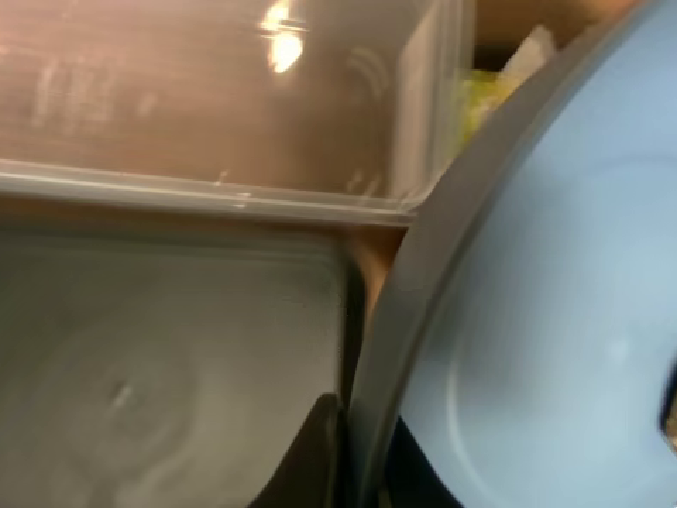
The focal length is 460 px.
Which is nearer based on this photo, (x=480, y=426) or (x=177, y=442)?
(x=480, y=426)

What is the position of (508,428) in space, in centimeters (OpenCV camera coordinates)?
(4.5, 4.6, 11.9)

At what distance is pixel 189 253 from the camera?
0.269 metres

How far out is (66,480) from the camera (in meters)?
0.258

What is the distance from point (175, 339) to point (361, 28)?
22.0 cm

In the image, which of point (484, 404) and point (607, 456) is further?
point (607, 456)

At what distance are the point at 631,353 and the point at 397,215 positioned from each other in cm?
9.4

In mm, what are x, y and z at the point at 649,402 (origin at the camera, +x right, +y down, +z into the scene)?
(96, 46, 137)

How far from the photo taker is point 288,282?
0.273 meters

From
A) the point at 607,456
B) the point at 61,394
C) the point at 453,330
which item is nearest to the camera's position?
the point at 453,330

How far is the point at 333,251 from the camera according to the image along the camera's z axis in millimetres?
276

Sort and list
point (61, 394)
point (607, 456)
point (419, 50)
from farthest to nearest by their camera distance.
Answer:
point (61, 394)
point (419, 50)
point (607, 456)

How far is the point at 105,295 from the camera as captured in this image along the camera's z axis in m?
0.264

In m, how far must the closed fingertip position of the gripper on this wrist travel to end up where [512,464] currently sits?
0.058

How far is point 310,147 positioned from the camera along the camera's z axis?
280 millimetres

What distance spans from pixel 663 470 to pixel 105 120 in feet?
1.017

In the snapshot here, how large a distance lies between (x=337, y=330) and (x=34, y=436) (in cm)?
17.8

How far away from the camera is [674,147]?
11.3 centimetres

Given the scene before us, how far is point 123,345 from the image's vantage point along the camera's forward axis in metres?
0.264

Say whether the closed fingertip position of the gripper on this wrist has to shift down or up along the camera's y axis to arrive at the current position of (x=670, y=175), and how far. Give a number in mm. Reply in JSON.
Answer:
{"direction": "up", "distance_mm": 54}

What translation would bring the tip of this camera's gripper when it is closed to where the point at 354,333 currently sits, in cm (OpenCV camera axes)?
(0.7, 1.4, 18.0)

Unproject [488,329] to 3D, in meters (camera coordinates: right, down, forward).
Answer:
(0.037, 0.019, 0.112)

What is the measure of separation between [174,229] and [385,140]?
0.449 feet

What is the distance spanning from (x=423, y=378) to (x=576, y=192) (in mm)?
58

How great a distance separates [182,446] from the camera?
0.263 meters

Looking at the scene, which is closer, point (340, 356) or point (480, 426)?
point (480, 426)

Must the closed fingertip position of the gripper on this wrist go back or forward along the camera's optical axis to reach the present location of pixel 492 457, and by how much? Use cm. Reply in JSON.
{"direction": "forward", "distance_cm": 2.4}
